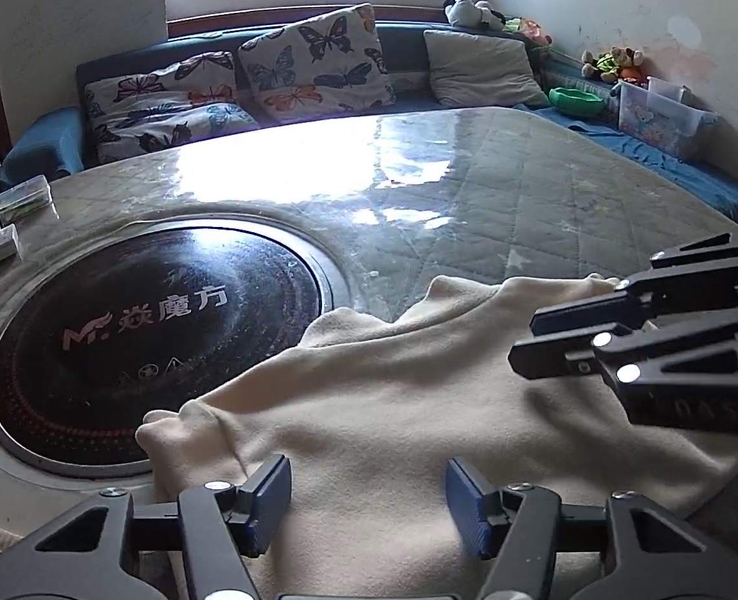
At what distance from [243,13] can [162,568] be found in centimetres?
250.4

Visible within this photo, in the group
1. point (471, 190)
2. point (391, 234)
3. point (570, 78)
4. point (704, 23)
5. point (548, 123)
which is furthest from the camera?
point (570, 78)

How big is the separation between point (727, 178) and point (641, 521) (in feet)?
7.273

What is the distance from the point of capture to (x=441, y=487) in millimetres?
157

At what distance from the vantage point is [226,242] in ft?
1.157

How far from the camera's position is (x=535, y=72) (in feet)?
7.648

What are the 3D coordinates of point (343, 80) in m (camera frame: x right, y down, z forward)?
(-0.107, -0.940, 1.891)

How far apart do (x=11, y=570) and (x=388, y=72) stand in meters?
2.323

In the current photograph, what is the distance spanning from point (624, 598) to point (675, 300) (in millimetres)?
151

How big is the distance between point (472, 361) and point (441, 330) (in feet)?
0.072

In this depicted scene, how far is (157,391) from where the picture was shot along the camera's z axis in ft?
0.756

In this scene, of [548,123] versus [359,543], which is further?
[548,123]

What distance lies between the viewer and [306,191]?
1.380ft

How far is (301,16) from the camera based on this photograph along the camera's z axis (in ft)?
7.164

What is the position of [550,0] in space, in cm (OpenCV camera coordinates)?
(106.7, -182.5, 230.9)

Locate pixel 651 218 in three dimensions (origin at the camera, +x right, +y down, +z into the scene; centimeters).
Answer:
(28.2, -8.9, 41.6)

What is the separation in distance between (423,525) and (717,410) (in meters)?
0.099

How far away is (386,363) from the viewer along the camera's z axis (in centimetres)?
21.5

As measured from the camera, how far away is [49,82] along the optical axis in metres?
1.537

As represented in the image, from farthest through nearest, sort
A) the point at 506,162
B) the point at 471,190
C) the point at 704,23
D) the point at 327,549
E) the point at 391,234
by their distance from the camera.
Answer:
the point at 704,23, the point at 506,162, the point at 471,190, the point at 391,234, the point at 327,549

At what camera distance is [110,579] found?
0.182 feet

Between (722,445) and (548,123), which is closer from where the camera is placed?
(722,445)
